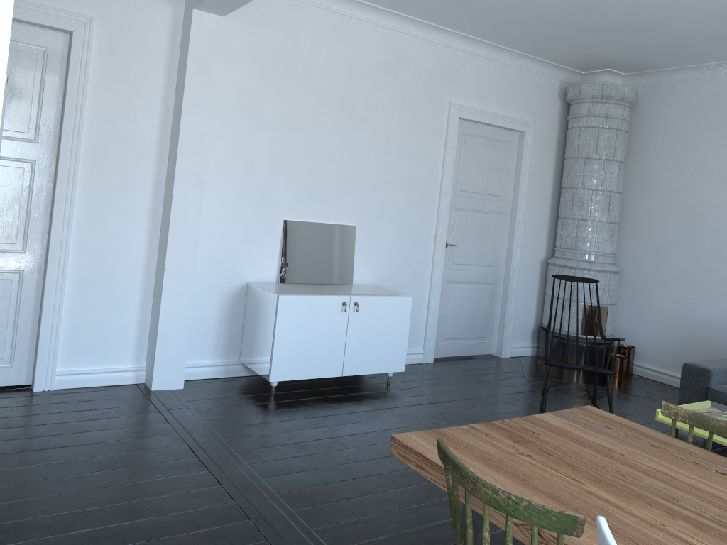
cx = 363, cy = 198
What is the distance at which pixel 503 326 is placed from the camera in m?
6.47

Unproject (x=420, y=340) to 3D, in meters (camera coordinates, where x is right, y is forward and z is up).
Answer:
(0.54, 5.87, -1.34)

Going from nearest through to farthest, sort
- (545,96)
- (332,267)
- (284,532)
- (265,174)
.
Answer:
(284,532) → (265,174) → (332,267) → (545,96)

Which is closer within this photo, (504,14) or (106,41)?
(106,41)

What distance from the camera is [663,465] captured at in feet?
6.52

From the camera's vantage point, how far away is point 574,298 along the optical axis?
20.6ft

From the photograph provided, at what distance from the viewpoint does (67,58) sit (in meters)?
4.12

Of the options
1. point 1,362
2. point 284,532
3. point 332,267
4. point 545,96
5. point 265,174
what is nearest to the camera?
point 284,532

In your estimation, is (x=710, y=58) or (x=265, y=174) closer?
(x=265, y=174)

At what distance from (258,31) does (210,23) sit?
0.49 metres

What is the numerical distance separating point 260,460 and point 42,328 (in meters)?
1.77

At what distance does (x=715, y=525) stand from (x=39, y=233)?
396 centimetres

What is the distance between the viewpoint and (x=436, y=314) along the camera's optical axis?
5.92 m

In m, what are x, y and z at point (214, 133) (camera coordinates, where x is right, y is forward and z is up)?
(-1.11, 4.65, 0.48)

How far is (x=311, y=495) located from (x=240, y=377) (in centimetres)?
193

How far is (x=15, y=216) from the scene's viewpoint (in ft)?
13.1

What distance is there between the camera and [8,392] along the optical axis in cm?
398

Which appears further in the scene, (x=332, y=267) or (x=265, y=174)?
(x=332, y=267)

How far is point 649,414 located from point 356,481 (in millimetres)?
2923

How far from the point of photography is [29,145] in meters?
4.03

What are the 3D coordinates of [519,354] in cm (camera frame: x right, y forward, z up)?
(165, 660, -165)

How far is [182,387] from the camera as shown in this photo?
4.41 metres

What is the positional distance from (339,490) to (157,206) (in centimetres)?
235
